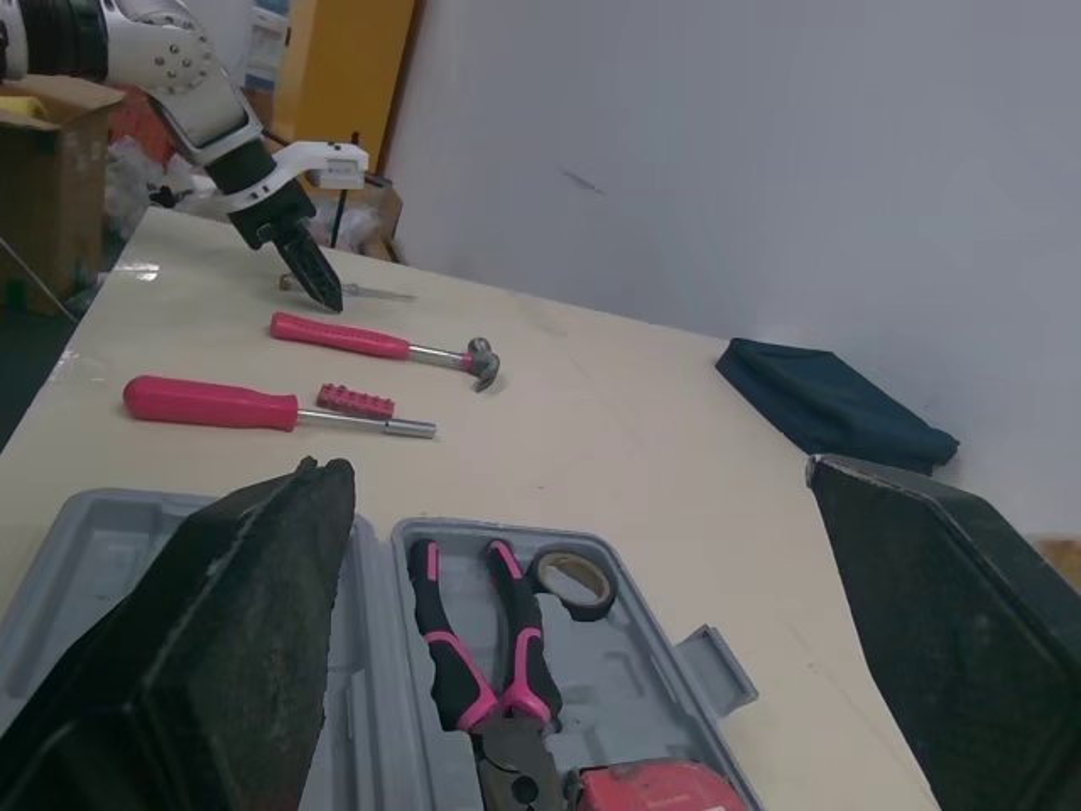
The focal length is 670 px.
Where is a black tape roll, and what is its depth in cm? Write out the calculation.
Pixel: (558, 565)
Edge pixels: (539, 553), (612, 606)
Apparent size = sqrt((612 - 539)^2 + (606 - 553)^2) = 90 px
Real size: about 4.4 cm
Depth = focal length * real size / apparent size = 670 * 4.4 / 90 = 32.8 cm
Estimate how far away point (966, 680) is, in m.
0.07
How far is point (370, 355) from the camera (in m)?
0.50
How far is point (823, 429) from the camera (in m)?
0.65
